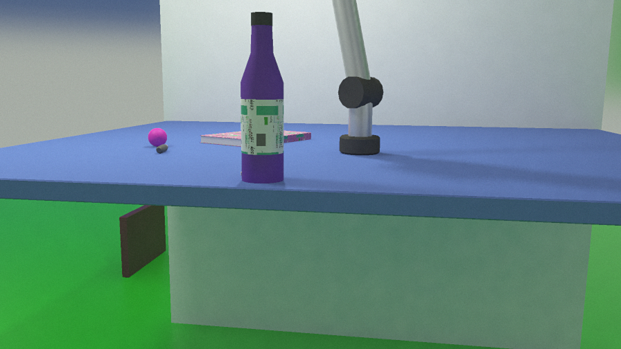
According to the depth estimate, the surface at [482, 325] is 1.899 m from the camera.
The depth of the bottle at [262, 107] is 0.735 m.
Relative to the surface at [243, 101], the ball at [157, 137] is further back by 0.402 m.
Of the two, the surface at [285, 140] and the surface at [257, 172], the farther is the surface at [285, 140].
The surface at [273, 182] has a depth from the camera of 0.757 m.
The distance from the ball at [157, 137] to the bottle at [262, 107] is 0.485 m.
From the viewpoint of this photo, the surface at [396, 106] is 1.821 m away.
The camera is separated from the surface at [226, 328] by 2.034 m.
